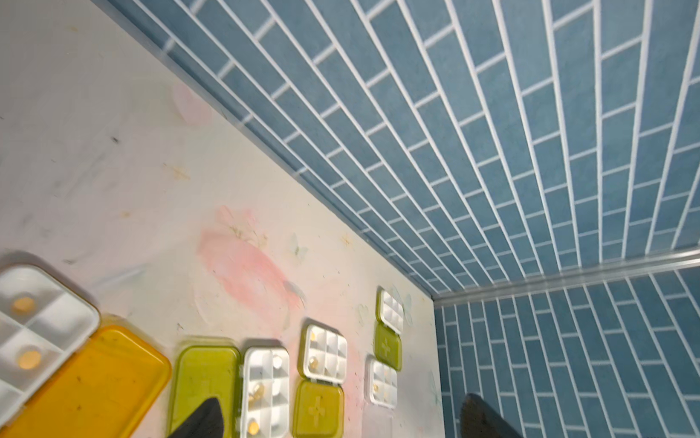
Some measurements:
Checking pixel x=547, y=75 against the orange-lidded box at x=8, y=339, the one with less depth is the orange-lidded box at x=8, y=339.
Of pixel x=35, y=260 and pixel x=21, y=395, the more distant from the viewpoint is pixel x=35, y=260.
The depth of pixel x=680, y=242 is 64.6 cm.
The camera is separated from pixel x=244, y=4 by 33.2 cm.
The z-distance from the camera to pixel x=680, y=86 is 38.1 cm.
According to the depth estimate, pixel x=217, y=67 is 38.6 cm from the camera.
